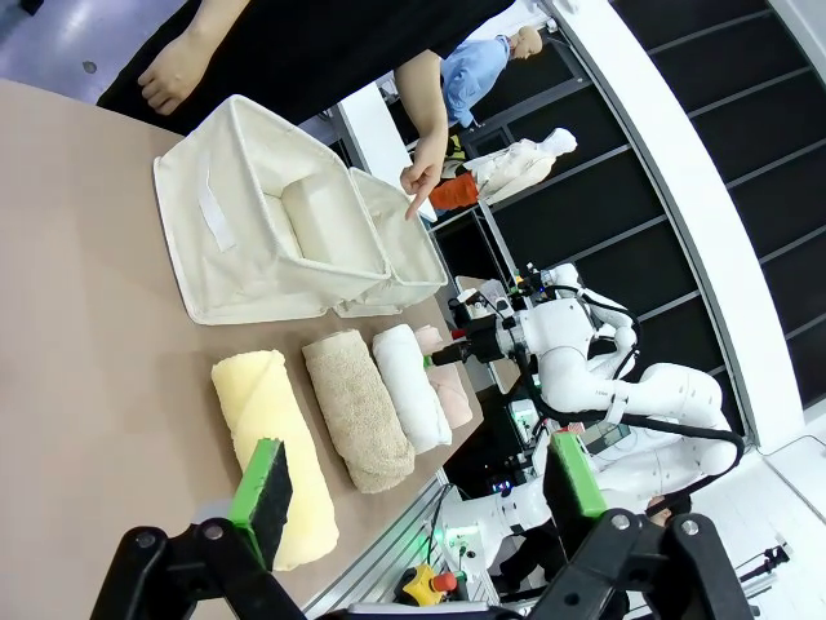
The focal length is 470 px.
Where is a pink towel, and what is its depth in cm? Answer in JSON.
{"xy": [452, 393], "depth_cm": 105.6}
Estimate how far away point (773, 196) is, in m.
3.09
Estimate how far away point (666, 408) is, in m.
0.79
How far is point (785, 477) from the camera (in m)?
2.74
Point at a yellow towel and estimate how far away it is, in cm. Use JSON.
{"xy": [260, 406], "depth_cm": 41.7}
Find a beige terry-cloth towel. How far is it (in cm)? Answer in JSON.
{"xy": [371, 442], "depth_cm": 55.9}
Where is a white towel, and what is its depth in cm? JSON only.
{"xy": [396, 351], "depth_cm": 77.7}
